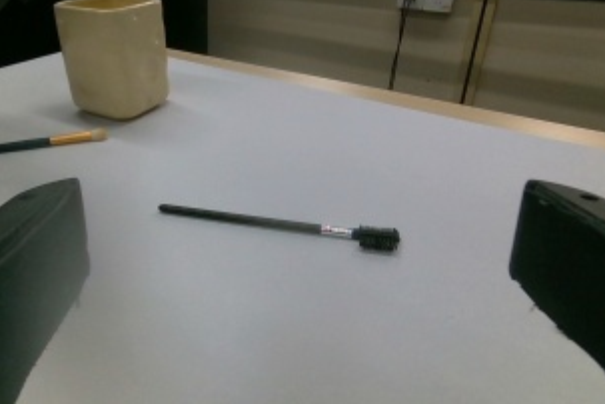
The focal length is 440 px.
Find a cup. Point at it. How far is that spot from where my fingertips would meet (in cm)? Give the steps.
Where the fingertips would meet: pixel (293, 188), depth ≈ 11.2 cm
Cup: pixel (110, 29), depth ≈ 39.0 cm
Forward = object depth - fingertip depth = 39.0 - 11.2 = 27.8 cm
Right of the fingertips ≈ -14.2 cm
Down from the fingertips ≈ -12.7 cm
Distance = √(forward² + right² + down²) = √(27.8² + (-14.2)² + (-12.7)²) = 33.7 cm
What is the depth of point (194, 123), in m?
0.440
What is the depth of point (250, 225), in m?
0.294
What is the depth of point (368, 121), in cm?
44.2
